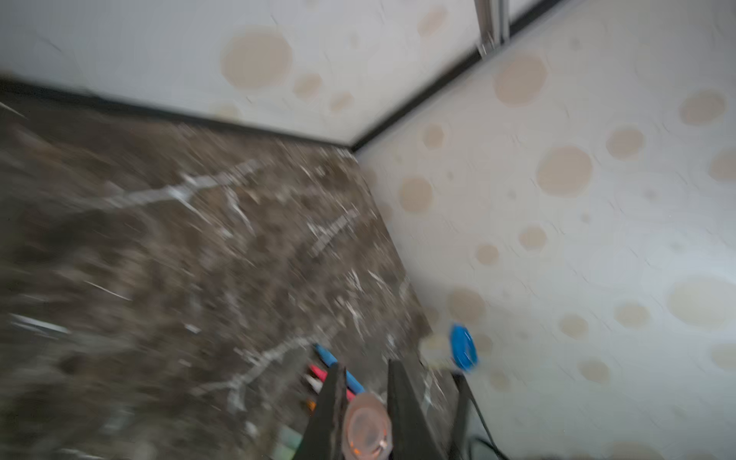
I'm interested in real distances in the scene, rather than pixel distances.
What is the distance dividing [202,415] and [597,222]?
781 mm

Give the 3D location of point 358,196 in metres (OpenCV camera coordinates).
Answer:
(-0.017, -0.081, 0.677)

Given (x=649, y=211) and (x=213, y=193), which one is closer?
(x=213, y=193)

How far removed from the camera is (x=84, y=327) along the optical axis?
21.1 cm

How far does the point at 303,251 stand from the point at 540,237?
572 mm

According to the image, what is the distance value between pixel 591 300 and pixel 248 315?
742mm

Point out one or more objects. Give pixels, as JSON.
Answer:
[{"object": "reddish see-through pen cap", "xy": [366, 428]}]

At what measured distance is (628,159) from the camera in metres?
0.540

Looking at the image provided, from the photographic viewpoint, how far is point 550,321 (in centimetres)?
65.6

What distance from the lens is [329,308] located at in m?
0.443

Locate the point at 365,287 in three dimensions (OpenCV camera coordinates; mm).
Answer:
(2, 115, 551)

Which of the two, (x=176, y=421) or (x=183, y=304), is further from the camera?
(x=183, y=304)

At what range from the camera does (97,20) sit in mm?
246

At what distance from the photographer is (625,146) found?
1.768 feet

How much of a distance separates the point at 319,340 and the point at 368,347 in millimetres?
127

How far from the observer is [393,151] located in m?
0.770

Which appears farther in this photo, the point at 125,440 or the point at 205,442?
the point at 205,442

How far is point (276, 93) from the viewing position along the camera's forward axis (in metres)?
0.452
